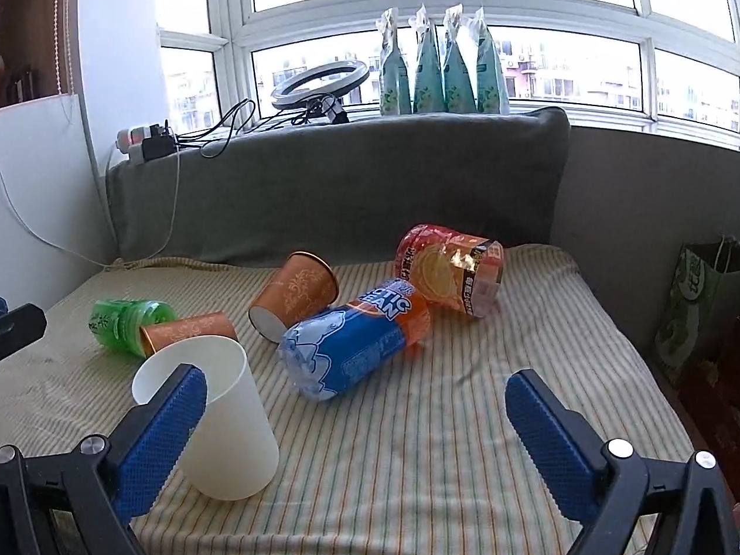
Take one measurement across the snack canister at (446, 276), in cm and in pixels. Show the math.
Actual size: about 7.7 cm
Edge pixels: (439, 306), (459, 232)
Size in the image = sqrt((459 - 439)^2 + (306 - 232)^2) = 77 px
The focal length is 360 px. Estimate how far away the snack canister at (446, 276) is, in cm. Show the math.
Depth = focal length * actual size / size in the image = 360 * 7.7 / 77 = 36.0 cm
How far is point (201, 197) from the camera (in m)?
0.569
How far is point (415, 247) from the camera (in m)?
0.363
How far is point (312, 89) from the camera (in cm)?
70.1
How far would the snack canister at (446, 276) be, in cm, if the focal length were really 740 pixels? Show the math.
Depth = focal length * actual size / size in the image = 740 * 7.7 / 77 = 74.0 cm
